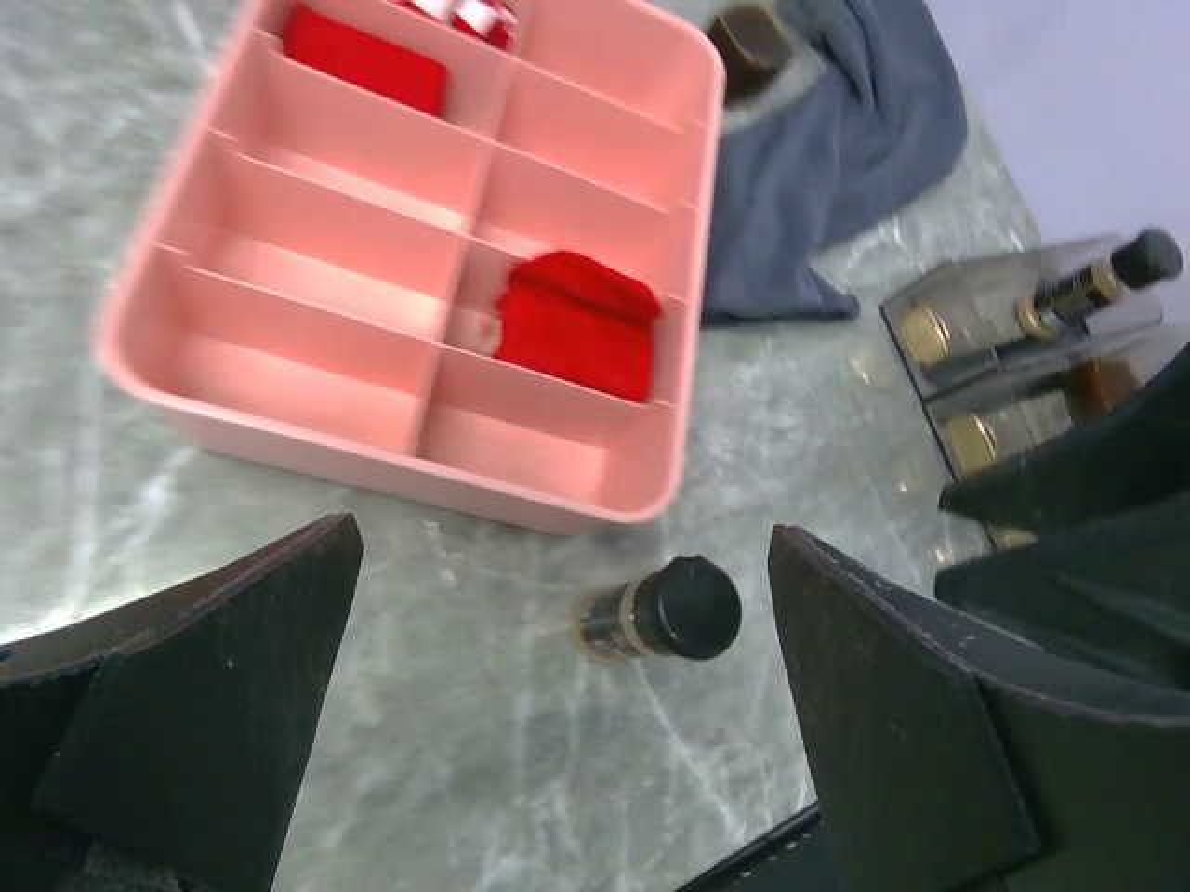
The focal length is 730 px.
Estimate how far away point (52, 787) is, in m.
0.07
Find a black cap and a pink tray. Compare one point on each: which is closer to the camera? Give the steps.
Black cap: at (1146, 261), depth: about 50.1 cm
Pink tray: at (328, 242), depth: about 36.4 cm
Compare the depths: 36.4 < 50.1
Answer: pink tray
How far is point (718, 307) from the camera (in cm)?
44.9
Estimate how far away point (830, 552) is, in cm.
12.2
